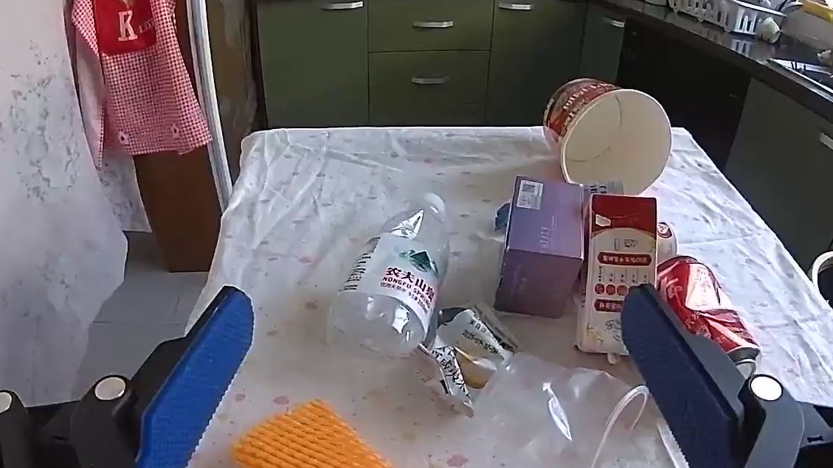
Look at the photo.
<question>If the camera pans steadily, which direction, left or right, keeps the red apron in view the longest?</question>
<answer>Left.</answer>
<question>Imagine wiping the image blank with a sideways stroke beginning at the right border. Does the red apron vanish ahead of the centre point?</question>
<answer>No.</answer>
